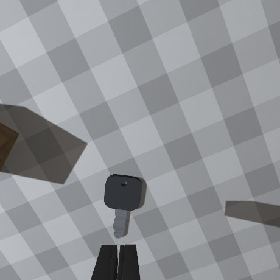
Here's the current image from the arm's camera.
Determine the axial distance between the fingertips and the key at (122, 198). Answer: Around 2.3 in.
